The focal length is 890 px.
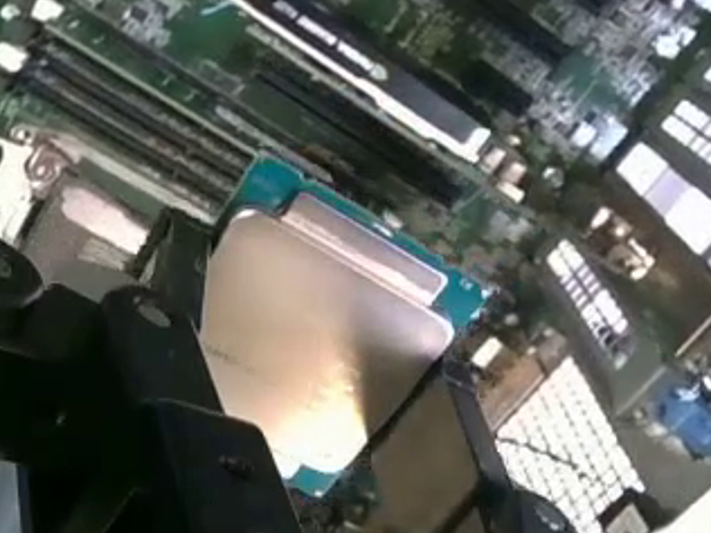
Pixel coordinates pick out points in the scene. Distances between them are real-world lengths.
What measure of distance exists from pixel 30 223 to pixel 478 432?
251mm

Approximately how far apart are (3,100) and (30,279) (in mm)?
242

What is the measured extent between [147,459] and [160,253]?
0.181 ft

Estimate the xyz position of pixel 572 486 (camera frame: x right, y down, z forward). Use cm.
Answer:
(7.2, 7.4, 29.7)

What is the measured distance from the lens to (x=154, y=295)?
0.375 feet

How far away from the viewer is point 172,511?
0.08 m

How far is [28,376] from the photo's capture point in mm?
99

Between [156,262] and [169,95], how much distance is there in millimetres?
205

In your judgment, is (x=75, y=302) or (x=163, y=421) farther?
(x=75, y=302)

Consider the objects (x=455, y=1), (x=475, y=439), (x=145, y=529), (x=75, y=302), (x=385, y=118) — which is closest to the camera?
(x=145, y=529)

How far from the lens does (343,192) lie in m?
0.34

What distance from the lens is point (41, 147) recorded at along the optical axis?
12.77 inches

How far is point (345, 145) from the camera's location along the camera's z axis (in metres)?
0.34

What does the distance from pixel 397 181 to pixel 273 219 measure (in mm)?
212

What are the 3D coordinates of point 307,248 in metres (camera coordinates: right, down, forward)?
(-0.008, -0.003, 0.138)

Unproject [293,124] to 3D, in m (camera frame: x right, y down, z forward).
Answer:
(-0.023, -0.052, 0.334)

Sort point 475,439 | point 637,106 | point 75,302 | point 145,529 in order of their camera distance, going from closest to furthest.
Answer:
point 145,529, point 75,302, point 475,439, point 637,106

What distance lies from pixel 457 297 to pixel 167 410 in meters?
0.07

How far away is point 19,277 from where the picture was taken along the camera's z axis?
0.10 m

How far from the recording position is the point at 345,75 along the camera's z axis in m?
0.26

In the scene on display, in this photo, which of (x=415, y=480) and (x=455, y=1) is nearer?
(x=415, y=480)

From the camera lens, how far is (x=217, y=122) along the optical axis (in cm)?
32.9

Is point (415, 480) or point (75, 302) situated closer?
point (75, 302)
